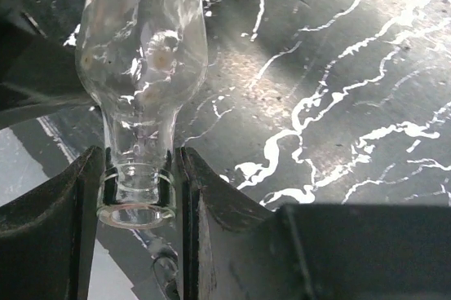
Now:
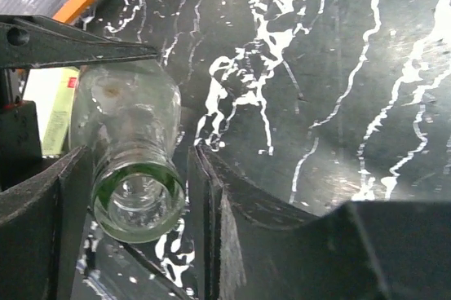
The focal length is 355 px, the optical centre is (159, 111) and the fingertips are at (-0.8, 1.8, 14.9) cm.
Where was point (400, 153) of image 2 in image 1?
[358, 78]
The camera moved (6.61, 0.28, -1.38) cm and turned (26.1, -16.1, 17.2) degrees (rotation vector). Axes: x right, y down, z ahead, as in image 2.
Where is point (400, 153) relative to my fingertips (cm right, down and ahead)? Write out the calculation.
Same point in image 1: (358, 78)
Lens distortion: small
Corrected for the turn = (358, 78) rotated by (-26.1, 16.1, -17.2) degrees = (527, 162)
Shift in x = 527 - 400 = 127 px
Pixels from centre = 527 - 159 = 368 px
Depth = (focal length * move right - pixels from centre * move ahead) / shift = (355 * 6.61 - 368 * (-1.38)) / 127 = (2346.55 - (-507.84)) / 127 = 2854.39 / 127 = 22.5 cm
Right of the camera ~ 15.5 cm
Down from the camera ~ 2.7 cm
From the fingertips = (right, down, depth) - fingertips = (15.5, 2.7, 22.5) - (-0.8, 1.8, 14.9) = (16.3, 0.9, 7.6) cm
Would the fingertips close on that exact spot? no
